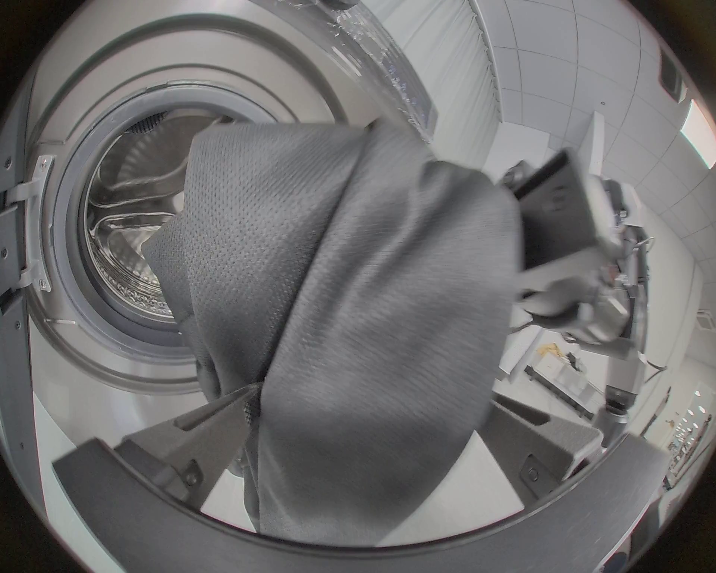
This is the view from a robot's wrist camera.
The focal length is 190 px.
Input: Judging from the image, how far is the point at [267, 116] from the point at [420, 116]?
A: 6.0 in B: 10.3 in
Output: B: 10.3 in
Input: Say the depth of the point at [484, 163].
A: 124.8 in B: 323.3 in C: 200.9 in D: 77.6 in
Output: D: 77.6 in
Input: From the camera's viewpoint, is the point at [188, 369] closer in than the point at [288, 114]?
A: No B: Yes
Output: A: No
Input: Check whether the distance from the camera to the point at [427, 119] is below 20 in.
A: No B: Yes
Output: B: Yes
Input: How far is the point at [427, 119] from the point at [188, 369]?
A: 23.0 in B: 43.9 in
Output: A: 23.0 in
